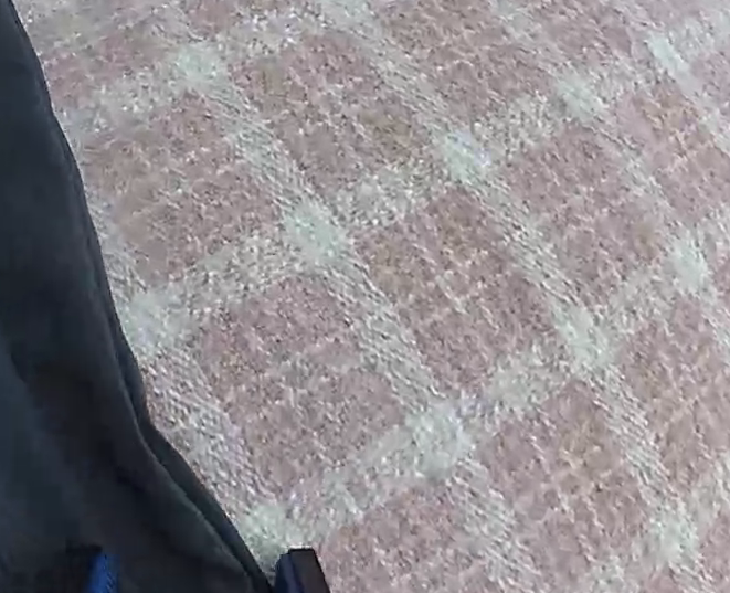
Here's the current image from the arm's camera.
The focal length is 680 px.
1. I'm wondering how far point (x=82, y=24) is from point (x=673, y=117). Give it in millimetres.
The distance is about 193 mm.
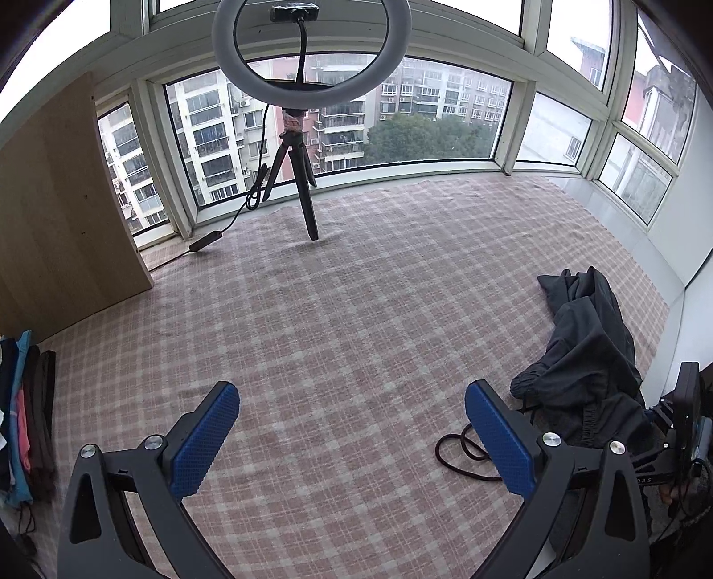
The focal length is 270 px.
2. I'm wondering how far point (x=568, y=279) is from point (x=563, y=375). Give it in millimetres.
The distance is about 224 mm.
